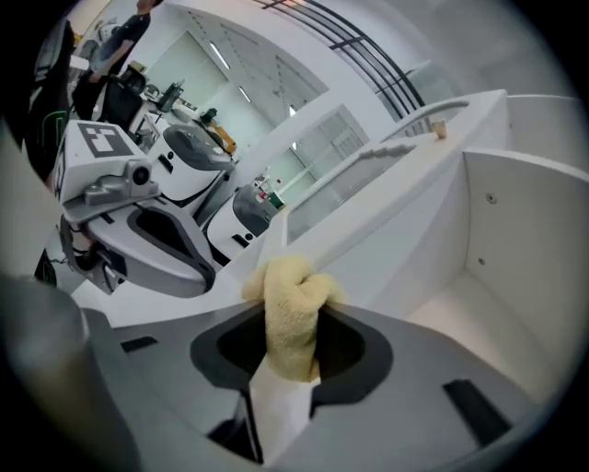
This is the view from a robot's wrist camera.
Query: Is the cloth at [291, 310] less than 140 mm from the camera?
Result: Yes.
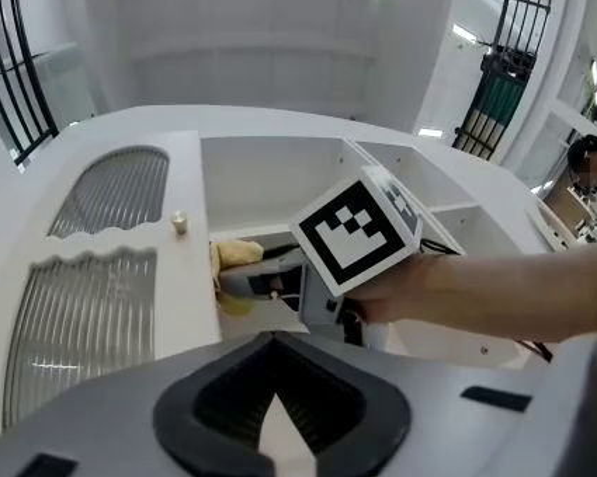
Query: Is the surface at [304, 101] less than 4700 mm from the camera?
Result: Yes.
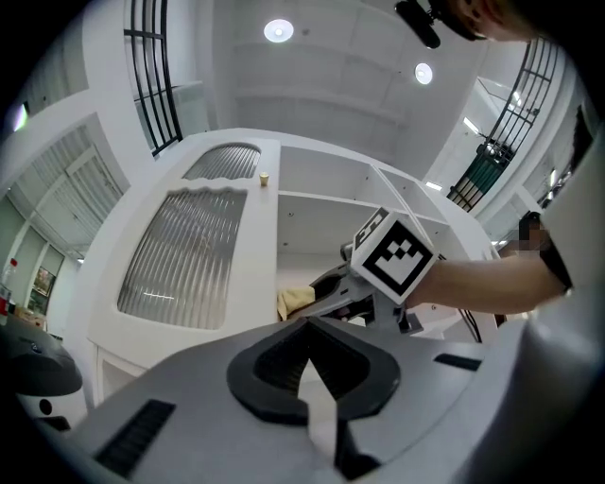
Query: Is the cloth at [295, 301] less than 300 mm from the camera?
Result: Yes.
